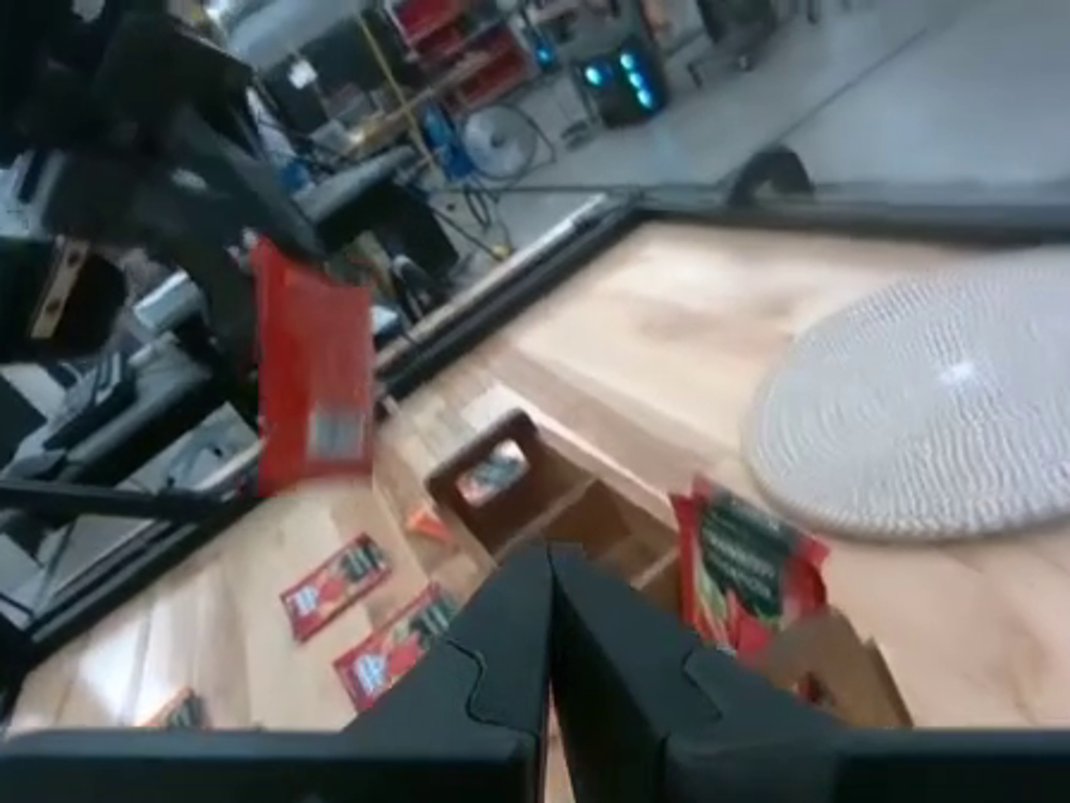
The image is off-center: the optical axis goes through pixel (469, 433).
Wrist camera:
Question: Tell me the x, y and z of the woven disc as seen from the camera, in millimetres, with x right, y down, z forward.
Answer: [229, -18, 328]

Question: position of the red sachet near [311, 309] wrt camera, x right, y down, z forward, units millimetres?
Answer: [-48, -38, 236]

